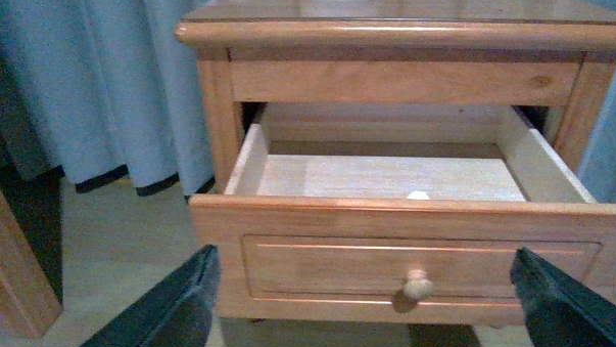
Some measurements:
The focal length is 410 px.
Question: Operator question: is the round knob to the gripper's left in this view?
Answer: Nope

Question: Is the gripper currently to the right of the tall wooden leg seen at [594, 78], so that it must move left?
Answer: Nope

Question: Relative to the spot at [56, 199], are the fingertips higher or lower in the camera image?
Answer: The fingertips are lower in the camera image.

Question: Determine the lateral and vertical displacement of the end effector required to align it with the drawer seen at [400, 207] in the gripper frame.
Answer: To line the gripper up with the drawer seen at [400, 207] in its own frame, it should move 51 mm right and 114 mm down.

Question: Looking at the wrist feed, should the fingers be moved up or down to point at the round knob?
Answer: It has to go down to point at the round knob.

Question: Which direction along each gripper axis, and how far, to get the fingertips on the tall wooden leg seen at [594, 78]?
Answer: Measured from the fingertips in the gripper frame, the tall wooden leg seen at [594, 78] lies 275 mm right, 54 mm down and 345 mm forward.

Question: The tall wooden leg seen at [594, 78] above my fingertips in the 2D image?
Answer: Yep.

